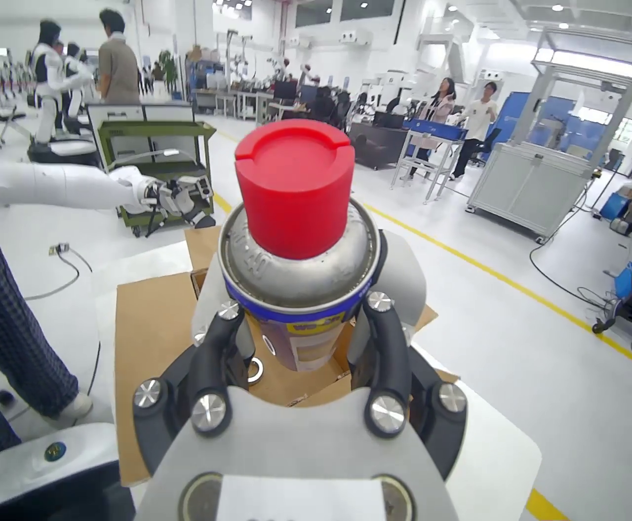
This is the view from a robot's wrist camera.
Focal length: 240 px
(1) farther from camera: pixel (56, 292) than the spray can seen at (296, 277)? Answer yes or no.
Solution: Yes
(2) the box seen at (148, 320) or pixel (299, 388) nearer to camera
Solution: The box seen at (148, 320)
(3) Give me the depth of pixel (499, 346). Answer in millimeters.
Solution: 1343 millimeters
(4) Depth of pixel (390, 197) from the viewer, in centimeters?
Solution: 311.3 centimeters
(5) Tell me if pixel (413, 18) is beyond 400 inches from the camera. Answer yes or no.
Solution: No
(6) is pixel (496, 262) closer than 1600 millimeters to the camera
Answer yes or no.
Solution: No
